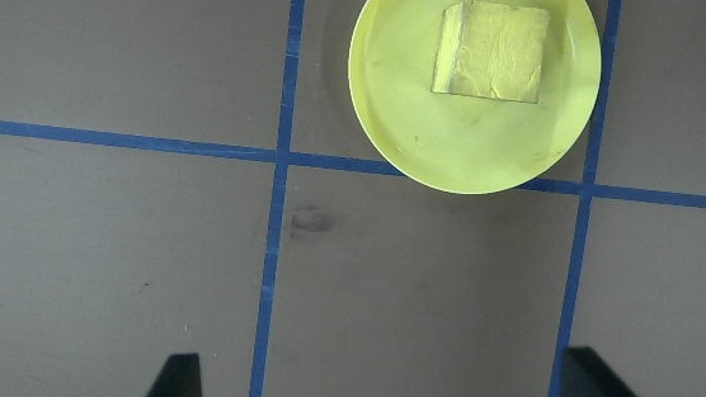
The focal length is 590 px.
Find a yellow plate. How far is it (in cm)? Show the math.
Pixel: (453, 142)
Endpoints: (349, 65), (599, 65)
Span in the image = 599 - 349 = 250 px
True span ≈ 18.4 cm
Depth = focal length · true span / span in the image = 590 · 18.4 / 250 = 43.4 cm
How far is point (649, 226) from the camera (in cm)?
46.0
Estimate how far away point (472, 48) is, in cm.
37.9
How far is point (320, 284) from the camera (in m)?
0.45
